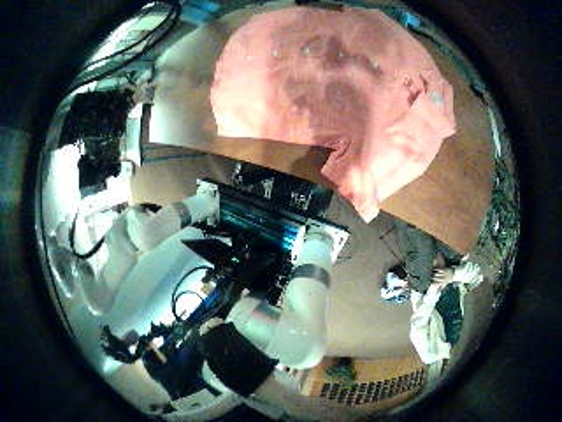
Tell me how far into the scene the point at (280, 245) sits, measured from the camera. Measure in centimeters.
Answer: Roughly 46.3 centimeters
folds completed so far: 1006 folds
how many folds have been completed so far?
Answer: 1006 folds
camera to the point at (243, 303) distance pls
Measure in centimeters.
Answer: Roughly 18.7 centimeters
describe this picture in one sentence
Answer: a fisheye view of a pink garment spread out on a wooden tabletop, with white robot arms and dark equipment next to it.
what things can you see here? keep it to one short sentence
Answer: a pink shirt on a wooden table, white robot arms, black cables and a pile of cloth off to the side.
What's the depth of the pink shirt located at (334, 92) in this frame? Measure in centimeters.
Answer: Roughly 19.9 centimeters
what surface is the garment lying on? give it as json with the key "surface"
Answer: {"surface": "wooden tabletop"}
